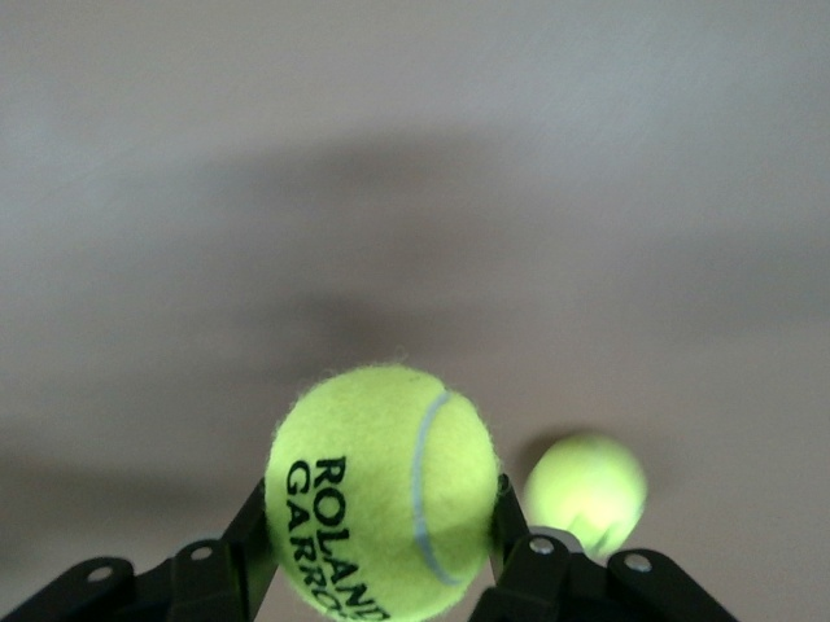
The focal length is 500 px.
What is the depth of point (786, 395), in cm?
31.4
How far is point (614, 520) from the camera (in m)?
0.290
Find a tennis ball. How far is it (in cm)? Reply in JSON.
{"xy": [381, 473], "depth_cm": 11.3}
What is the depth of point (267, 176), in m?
0.303
